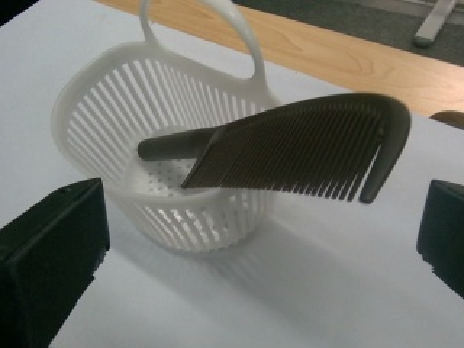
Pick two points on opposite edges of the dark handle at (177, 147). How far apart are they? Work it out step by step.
Real size: about 1.6 cm
Edges: (175, 134), (179, 159)
Size in the image = sqrt((179 - 175)^2 + (159 - 134)^2) = 25 px
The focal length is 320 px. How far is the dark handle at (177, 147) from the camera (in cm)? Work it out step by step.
Distance from the camera = focal length * real size / size in the image = 320 * 1.6 / 25 = 20.5 cm
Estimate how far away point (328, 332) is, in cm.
18.9
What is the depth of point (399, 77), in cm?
31.4
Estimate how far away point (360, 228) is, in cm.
22.0
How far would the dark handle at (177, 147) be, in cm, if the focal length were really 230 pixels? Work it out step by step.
Distance from the camera = focal length * real size / size in the image = 230 * 1.6 / 25 = 14.7 cm
